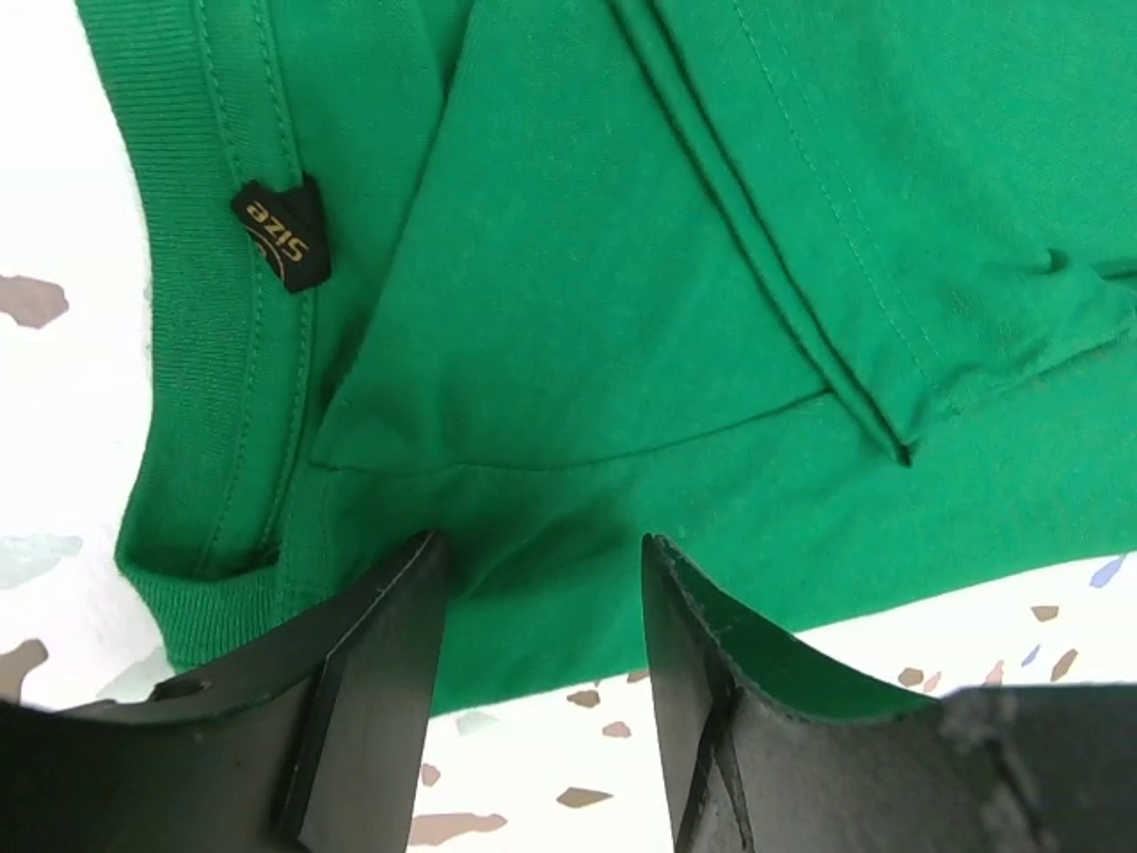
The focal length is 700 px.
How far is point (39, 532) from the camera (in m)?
0.12
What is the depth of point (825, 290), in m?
0.16
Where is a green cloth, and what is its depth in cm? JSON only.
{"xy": [748, 279], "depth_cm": 15.7}
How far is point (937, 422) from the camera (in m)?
0.19
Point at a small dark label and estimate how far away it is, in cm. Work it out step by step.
Position in the image: (281, 223)
Edge pixels: (259, 250), (321, 208)
Apparent span = sqrt((321 - 259)^2 + (250 - 208)^2) = 75 px
True span: about 1.3 cm
Distance = focal length * true span / apparent span = 700 * 1.3 / 75 = 12.1 cm
